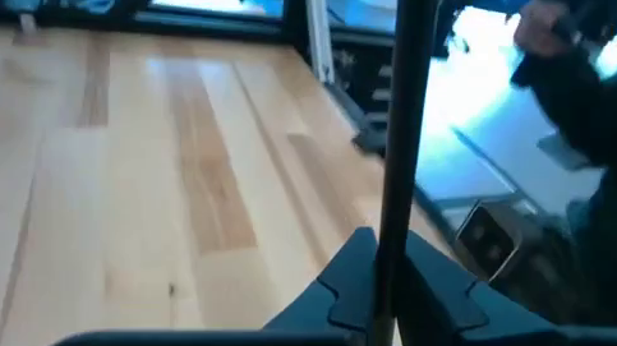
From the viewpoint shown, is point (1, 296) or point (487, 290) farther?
point (1, 296)

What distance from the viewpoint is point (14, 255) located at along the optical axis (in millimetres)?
256

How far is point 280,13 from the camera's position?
672mm

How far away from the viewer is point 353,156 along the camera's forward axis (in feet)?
1.359

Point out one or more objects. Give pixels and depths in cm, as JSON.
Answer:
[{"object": "thin stem", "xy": [408, 86], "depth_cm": 7.1}]

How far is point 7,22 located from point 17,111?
0.212 meters

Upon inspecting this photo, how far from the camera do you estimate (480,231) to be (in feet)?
0.944

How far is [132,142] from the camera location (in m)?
0.370

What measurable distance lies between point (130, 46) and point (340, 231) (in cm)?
38.5

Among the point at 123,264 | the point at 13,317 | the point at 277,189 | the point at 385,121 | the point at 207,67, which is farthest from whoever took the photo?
the point at 385,121

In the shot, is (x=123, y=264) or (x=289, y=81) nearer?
(x=123, y=264)

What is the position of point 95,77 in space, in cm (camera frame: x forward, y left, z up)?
(45.3, 22.1, 10.0)

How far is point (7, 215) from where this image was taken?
281mm

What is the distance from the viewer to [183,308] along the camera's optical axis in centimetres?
24.4

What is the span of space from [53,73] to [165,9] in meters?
0.221

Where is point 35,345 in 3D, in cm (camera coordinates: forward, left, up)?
(21.4, 13.4, -8.5)

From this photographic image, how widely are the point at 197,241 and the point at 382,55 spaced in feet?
1.701

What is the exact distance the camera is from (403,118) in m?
0.075
